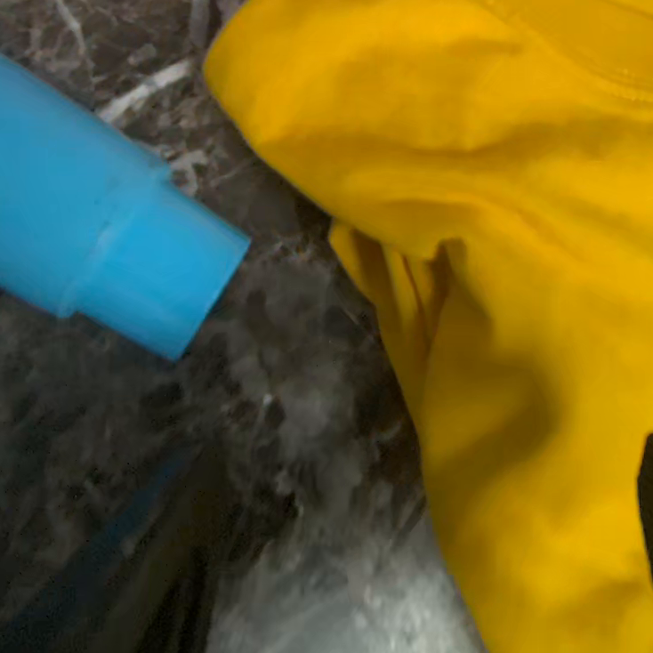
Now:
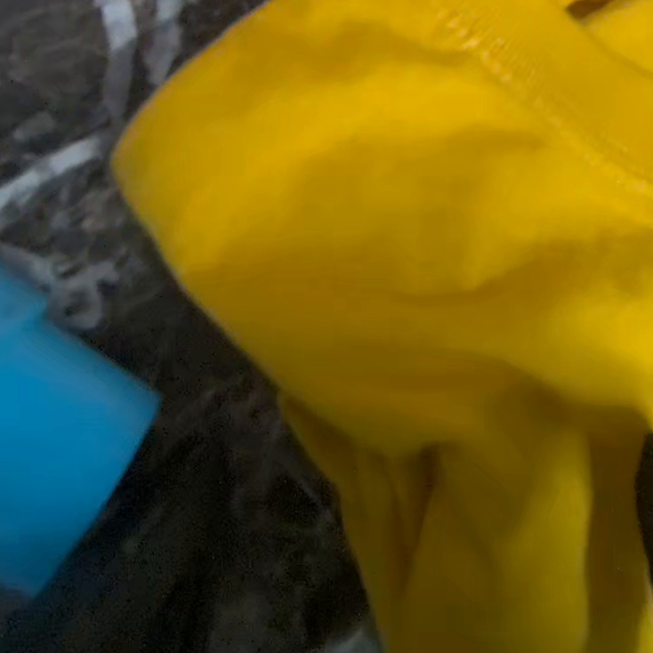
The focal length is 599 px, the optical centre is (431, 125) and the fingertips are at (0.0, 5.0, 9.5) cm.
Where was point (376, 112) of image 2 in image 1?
[392, 26]
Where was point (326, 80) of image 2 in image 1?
[353, 2]
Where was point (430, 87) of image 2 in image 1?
[431, 6]
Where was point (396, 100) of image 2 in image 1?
[406, 16]
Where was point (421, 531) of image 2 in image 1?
[439, 327]
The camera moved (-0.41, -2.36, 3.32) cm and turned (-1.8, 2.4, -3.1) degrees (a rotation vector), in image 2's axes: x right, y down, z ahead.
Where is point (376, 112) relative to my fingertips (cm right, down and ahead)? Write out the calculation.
Same point in image 1: (392, 26)
Lens distortion: small
With the camera's turn undone = (392, 26) rotated by (1.8, -2.4, 3.1) degrees = (372, 4)
Disparity in y = 4 - 112 = -108 px
Pixels from centre = 4 - 125 = -121 px
Depth = (focal length * move down - pixels from centre * move ahead) / disparity = (599 * (-2.36) - (-121) * 3.32) / (-108) = (-1413.64 - (-401.72)) / (-108) = -1011.92 / (-108) = 9.4 cm
Right of the camera = (x - centre x) * depth / focal length = (376 - 431) * 9.4 / 599 = -0.9 cm
Down from the camera = (y - centre y) * depth / focal length = (112 - 125) * 9.4 / 599 = -0.2 cm
Offset = (right, down, depth) - fingertips = (-0.9, -0.2, 9.4) - (0.0, 5.0, 9.5) = (-0.9, -5.2, -0.1) cm
Is that point where the fingertips would close? no
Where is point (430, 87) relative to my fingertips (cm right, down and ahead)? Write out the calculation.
Same point in image 1: (431, 6)
Lens distortion: small, but non-square pixels can throw off triangulation
Depth by eye ≈ 10.5 cm
Right of the camera = (x - centre x) * depth / focal length = (430 - 431) * 10.5 / 599 = 0.0 cm
Down from the camera = (y - centre y) * depth / focal length = (87 - 125) * 10.5 / 599 = -0.7 cm
Offset = (right, down, depth) - fingertips = (0.0, -0.7, 10.5) - (0.0, 5.0, 9.5) = (0.0, -5.7, 1.0) cm
Is that point where the fingertips would close? no
